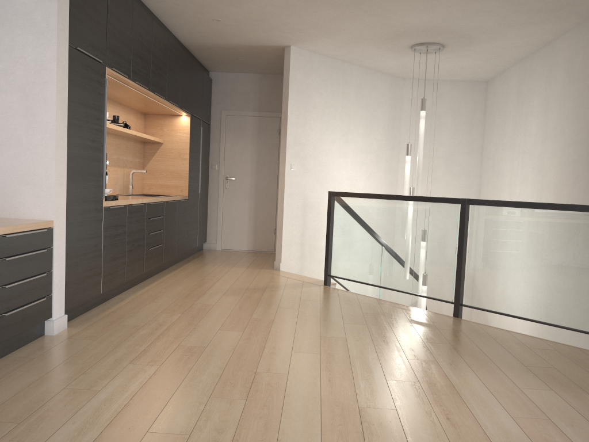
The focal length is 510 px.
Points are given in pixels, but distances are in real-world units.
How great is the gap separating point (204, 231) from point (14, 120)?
4533 mm

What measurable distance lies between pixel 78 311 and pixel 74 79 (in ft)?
5.49

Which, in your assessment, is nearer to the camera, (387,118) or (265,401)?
(265,401)

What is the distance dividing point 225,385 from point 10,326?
1.29 meters

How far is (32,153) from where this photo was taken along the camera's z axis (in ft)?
10.7

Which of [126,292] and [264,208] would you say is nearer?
[126,292]

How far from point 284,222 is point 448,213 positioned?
2.36 m

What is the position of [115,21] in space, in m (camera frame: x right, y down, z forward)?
(-1.43, -1.60, 4.08)

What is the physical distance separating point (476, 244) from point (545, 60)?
2.71 m

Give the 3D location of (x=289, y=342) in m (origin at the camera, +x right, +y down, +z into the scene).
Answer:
(-0.04, 0.81, 3.41)

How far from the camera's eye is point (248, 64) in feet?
23.3

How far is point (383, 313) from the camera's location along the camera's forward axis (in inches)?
170

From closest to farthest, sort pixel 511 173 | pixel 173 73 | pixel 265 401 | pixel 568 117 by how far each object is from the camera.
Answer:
pixel 265 401, pixel 568 117, pixel 173 73, pixel 511 173

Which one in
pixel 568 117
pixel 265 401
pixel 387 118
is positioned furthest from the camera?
pixel 387 118

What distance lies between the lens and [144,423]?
2177 mm

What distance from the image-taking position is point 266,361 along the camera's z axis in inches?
118

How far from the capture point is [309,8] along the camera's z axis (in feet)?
15.6

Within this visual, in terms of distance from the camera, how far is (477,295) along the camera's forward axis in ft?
13.7

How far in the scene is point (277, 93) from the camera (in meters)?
7.69

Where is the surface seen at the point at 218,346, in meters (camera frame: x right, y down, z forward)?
(-0.48, 0.80, 3.24)

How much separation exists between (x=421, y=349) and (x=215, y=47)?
180 inches

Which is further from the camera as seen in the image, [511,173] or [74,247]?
[511,173]

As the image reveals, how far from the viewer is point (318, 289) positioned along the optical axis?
205 inches
